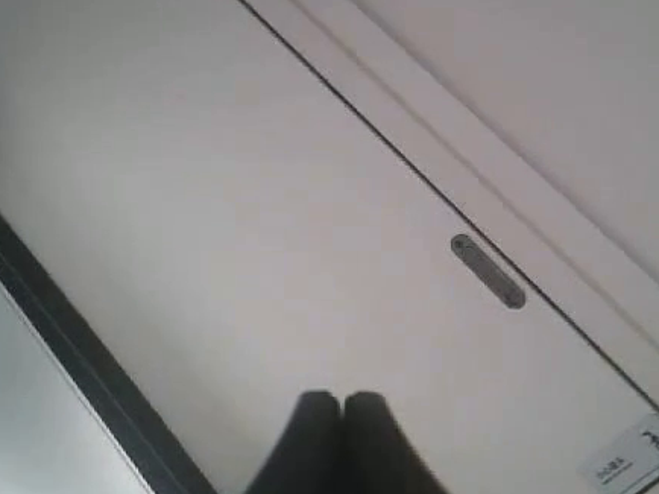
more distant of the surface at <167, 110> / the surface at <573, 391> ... surface at <167, 110>
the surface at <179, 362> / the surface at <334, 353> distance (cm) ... 29.7
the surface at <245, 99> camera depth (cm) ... 109.4
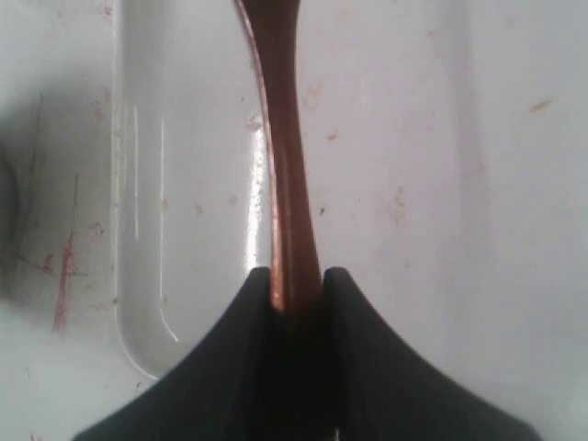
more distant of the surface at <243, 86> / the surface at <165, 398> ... surface at <243, 86>
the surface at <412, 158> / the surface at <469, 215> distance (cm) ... 2.8
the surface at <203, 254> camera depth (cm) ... 20.0
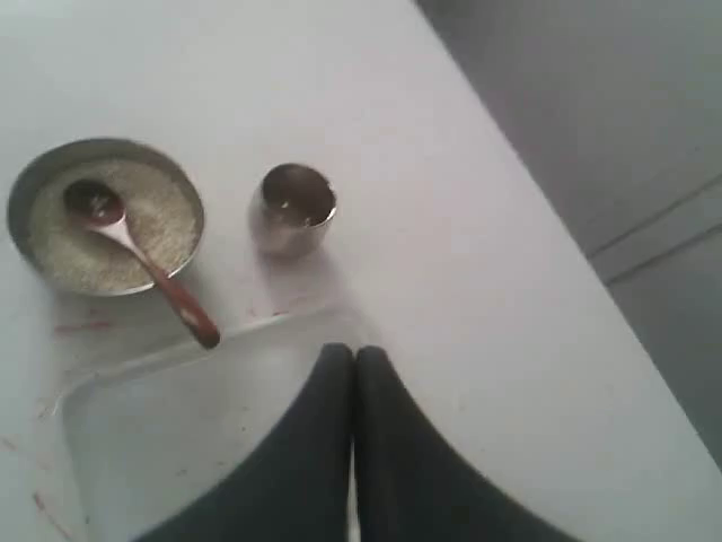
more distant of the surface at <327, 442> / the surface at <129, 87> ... surface at <129, 87>
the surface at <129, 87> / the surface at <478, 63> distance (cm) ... 91.4
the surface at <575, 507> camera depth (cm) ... 51.2
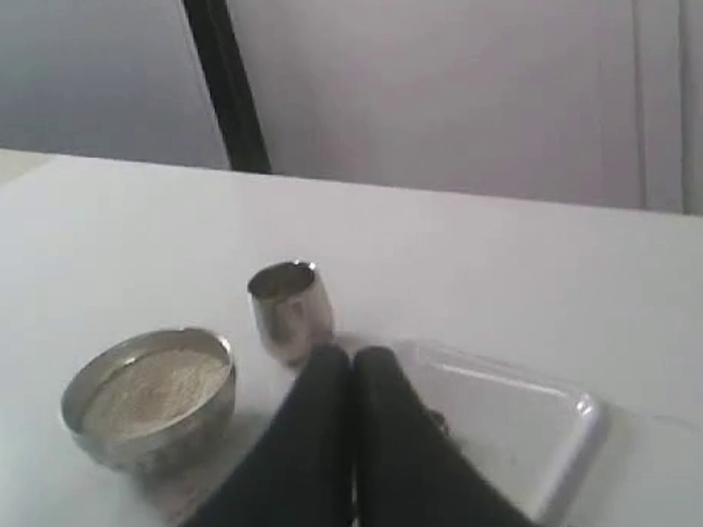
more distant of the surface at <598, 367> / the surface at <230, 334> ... surface at <230, 334>
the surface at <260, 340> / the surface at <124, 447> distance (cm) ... 21.3
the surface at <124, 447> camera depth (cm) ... 58.6
